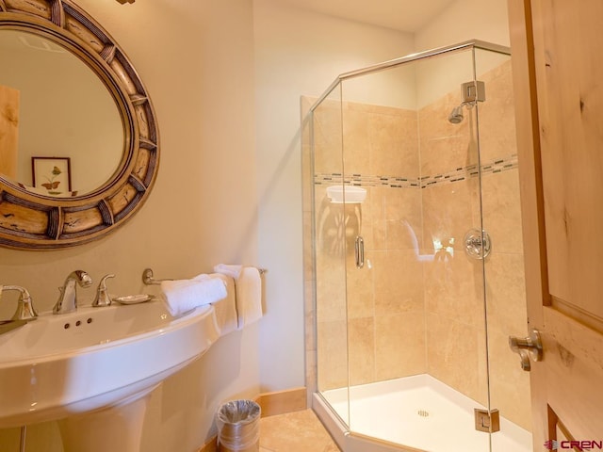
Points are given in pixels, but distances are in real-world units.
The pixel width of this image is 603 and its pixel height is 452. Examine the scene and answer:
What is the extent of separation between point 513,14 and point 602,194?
0.49 meters

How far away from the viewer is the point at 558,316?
50 cm

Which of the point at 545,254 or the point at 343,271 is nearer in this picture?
the point at 545,254

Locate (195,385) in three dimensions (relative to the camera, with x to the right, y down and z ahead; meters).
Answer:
(-0.49, 0.74, 1.33)

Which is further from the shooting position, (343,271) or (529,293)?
(343,271)

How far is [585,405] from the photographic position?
0.43m

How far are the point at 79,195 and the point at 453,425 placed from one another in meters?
2.10

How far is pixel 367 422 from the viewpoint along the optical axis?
1.61 meters

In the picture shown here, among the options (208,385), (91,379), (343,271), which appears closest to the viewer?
(91,379)

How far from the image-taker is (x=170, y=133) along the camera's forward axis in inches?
52.5

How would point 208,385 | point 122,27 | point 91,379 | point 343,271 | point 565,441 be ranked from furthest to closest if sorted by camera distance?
point 343,271
point 208,385
point 122,27
point 91,379
point 565,441

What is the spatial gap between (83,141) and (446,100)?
76.7 inches

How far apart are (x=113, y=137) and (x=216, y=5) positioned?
38.4 inches

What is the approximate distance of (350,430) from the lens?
4.82 feet

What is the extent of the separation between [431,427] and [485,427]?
0.27 metres

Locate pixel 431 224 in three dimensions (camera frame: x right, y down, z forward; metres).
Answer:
(0.88, -0.01, 1.95)

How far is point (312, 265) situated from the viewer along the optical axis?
1881mm

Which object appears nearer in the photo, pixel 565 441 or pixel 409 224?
pixel 565 441

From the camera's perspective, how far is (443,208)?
188 cm

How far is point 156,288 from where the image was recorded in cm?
123

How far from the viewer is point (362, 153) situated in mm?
1960

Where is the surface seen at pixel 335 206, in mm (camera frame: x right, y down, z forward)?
(226, -127, 1897)

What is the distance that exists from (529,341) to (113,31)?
1672 mm
